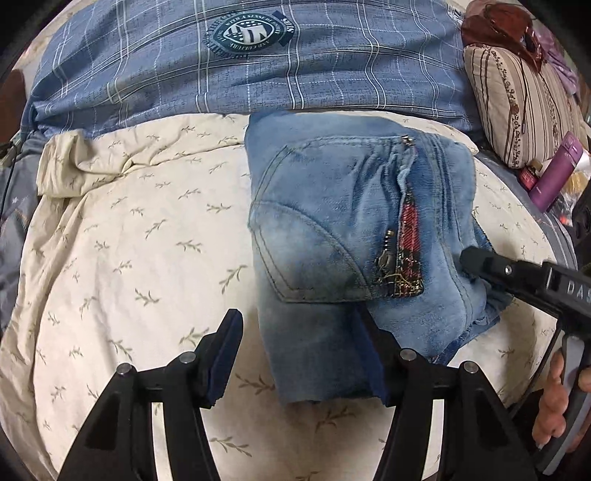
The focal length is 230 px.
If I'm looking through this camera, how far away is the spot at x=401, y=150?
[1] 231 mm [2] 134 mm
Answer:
[2] 134 mm
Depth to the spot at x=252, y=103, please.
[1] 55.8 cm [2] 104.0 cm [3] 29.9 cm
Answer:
[3] 29.9 cm
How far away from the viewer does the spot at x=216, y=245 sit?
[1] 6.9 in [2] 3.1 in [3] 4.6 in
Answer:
[1] 6.9 in
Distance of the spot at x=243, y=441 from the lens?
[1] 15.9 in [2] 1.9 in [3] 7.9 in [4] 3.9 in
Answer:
[4] 3.9 in
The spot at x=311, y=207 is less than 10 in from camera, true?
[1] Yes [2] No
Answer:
[1] Yes
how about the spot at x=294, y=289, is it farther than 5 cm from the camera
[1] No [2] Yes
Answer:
[2] Yes
